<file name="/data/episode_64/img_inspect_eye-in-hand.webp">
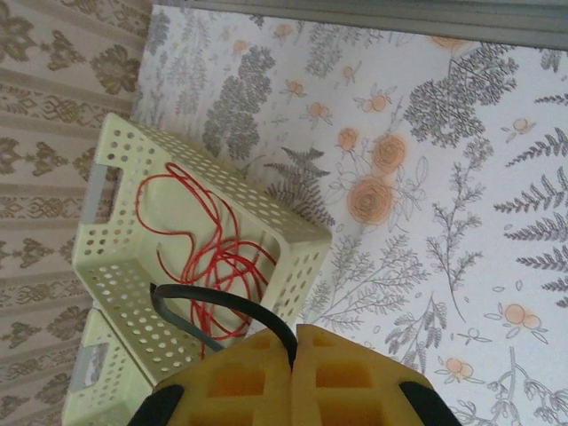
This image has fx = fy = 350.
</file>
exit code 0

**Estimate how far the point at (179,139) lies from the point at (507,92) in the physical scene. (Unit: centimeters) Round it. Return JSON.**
{"estimate_cm": 33}

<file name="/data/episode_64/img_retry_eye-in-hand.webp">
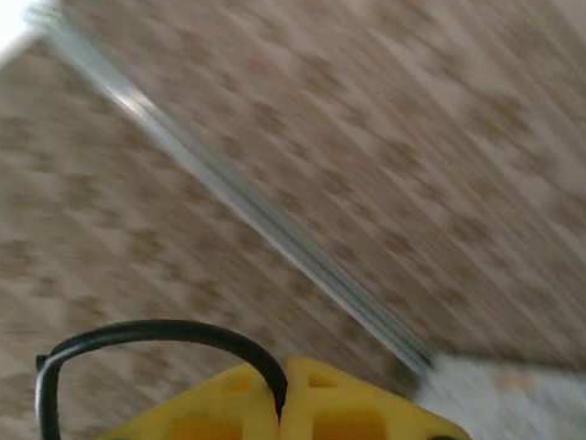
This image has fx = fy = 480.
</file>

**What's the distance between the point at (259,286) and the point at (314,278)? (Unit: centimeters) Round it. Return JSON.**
{"estimate_cm": 11}

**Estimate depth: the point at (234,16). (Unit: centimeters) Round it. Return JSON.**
{"estimate_cm": 53}

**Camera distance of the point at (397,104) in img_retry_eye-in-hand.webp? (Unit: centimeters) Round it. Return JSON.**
{"estimate_cm": 50}

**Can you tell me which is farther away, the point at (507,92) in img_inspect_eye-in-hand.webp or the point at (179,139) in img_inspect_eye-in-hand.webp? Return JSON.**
{"estimate": "point at (179,139) in img_inspect_eye-in-hand.webp"}

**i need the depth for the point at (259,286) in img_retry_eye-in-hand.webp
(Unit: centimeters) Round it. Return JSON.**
{"estimate_cm": 87}

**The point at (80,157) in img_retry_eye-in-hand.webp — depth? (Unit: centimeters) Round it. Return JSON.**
{"estimate_cm": 76}

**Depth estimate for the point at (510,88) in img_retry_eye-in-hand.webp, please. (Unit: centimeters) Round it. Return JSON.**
{"estimate_cm": 42}

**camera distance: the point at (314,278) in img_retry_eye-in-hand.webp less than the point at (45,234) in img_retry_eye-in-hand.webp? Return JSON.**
{"estimate": false}

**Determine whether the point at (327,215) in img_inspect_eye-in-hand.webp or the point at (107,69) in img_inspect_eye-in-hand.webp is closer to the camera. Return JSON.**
{"estimate": "point at (327,215) in img_inspect_eye-in-hand.webp"}

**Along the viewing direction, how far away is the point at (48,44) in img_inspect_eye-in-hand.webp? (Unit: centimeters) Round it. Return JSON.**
{"estimate_cm": 42}

